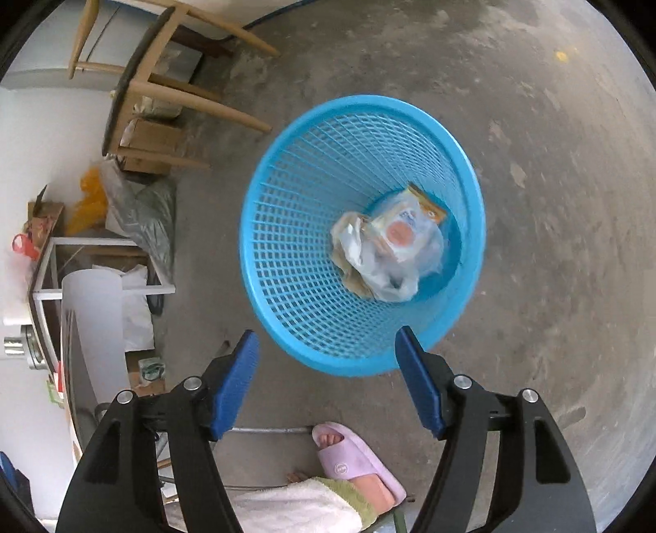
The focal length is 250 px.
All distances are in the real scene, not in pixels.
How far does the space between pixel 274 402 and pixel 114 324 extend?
0.498m

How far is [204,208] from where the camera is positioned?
81.3cm

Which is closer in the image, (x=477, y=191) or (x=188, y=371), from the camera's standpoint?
(x=477, y=191)

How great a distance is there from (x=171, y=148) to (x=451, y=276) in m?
1.430

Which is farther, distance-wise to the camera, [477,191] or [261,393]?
[261,393]

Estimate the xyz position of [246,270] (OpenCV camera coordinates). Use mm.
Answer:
(-88, -1, 277)

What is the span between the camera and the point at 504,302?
0.287 meters

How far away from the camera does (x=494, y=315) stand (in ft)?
0.974

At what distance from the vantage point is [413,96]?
35.3 cm

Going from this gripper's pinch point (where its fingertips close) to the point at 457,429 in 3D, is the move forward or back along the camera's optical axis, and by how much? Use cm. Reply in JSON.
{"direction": "back", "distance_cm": 7.6}

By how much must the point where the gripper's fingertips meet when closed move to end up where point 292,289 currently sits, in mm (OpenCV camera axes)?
(-41, -14, 181)

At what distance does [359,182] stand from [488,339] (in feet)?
0.969

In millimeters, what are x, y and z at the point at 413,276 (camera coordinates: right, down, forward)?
(118, 8, 320)

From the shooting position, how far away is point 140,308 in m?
1.301

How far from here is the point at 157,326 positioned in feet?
4.165

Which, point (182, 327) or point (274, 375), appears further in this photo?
point (182, 327)

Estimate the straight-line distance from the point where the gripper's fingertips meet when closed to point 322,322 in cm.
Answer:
15.8

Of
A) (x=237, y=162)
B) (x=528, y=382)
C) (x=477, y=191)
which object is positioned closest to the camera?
(x=477, y=191)

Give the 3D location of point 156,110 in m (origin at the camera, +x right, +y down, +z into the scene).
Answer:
(-0.942, -0.899, 0.957)

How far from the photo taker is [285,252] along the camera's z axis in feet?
1.044

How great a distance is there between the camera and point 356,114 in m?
0.196

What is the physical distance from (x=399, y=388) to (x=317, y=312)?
223 mm

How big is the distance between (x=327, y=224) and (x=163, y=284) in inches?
41.01

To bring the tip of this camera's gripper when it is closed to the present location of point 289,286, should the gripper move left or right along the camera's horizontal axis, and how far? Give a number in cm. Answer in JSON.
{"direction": "left", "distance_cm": 4.4}

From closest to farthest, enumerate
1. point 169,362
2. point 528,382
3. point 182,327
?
point 528,382 → point 182,327 → point 169,362

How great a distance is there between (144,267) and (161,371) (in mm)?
667

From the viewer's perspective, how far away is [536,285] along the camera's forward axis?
257 mm
